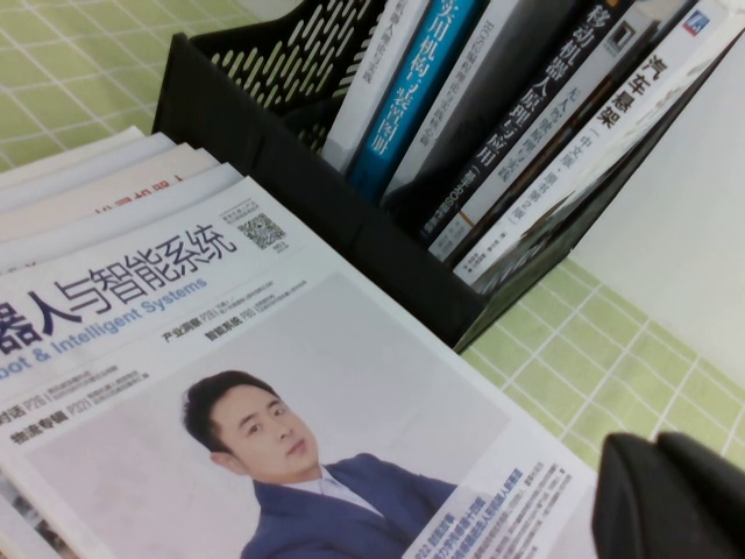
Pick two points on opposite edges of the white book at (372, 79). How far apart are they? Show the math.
Physical size ≈ 2.0 cm
Edge pixels: (356, 72), (387, 87)
Size in the image = √((387 − 356)² + (87 − 72)²) = 34 px
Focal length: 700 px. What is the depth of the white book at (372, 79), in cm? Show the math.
Distance from the camera = focal length × physical size / size in the image = 700 × 2.0 / 34 = 41.2 cm
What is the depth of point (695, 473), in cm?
9.6
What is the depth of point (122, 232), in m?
0.367
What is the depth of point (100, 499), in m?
0.272
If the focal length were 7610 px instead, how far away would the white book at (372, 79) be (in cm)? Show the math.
Distance from the camera = focal length × physical size / size in the image = 7610 × 2.0 / 34 = 447.6 cm
